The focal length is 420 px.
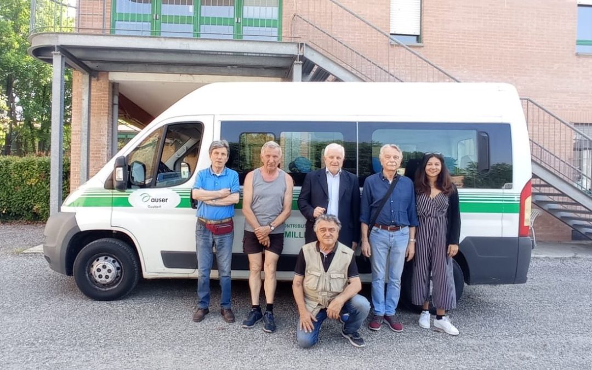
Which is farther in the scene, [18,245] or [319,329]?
[18,245]

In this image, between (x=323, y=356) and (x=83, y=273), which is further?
(x=83, y=273)

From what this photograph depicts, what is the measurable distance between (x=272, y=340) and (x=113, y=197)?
95.7 inches

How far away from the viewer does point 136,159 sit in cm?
489

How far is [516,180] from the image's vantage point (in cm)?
464

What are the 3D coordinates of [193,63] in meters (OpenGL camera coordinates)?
(-2.08, 2.47, -8.56)

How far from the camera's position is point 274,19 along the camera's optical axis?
9.75 m

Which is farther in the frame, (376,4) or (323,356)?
(376,4)

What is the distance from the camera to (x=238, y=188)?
438cm

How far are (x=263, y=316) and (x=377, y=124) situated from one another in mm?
2444

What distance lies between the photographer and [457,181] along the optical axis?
4715 millimetres

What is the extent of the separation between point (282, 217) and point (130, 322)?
6.35 ft

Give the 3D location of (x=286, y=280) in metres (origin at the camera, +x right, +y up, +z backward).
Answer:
(-0.12, -1.20, -5.25)

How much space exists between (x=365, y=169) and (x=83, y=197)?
3.27m

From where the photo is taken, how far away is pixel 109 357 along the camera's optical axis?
3.60 metres

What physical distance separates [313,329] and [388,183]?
1579mm

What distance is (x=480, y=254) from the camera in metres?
4.67

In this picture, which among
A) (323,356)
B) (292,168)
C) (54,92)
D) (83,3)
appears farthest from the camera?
(83,3)

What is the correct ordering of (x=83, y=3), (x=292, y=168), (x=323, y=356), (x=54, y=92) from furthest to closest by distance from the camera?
(x=83, y=3) → (x=54, y=92) → (x=292, y=168) → (x=323, y=356)

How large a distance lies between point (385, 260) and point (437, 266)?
529mm

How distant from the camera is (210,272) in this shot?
4.48 metres

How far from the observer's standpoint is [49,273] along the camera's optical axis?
6184 mm

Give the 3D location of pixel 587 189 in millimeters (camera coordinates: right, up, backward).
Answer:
(6222, -105, -8969)
